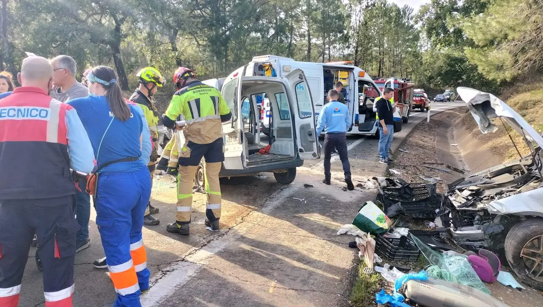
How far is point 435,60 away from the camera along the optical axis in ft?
123

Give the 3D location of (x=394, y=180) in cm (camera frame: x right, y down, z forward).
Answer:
(211, 46, 602)

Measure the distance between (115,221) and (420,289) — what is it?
8.68ft

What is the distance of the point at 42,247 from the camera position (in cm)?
221

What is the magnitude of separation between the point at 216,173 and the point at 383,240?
2212mm

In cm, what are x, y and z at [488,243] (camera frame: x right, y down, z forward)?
(264, 109, 427)

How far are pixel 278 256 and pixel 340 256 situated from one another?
69 cm

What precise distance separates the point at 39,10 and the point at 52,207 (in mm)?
17466

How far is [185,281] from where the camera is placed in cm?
328

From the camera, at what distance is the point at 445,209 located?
16.2 ft

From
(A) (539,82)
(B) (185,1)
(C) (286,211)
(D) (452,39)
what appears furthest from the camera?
(D) (452,39)

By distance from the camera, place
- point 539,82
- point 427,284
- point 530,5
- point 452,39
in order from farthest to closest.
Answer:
point 452,39 > point 539,82 > point 530,5 > point 427,284

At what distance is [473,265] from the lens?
3791 millimetres

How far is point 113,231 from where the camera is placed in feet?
8.52

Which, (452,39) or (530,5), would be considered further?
(452,39)

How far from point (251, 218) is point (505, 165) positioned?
3826mm

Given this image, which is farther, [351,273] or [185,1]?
[185,1]

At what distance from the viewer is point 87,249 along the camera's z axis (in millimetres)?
3902

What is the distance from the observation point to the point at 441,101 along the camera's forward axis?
4316cm

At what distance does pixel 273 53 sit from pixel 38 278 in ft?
84.9

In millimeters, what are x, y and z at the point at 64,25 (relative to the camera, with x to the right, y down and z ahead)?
(-9408, -5780, 15945)

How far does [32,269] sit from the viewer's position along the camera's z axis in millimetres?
3424

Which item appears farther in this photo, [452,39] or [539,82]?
[452,39]
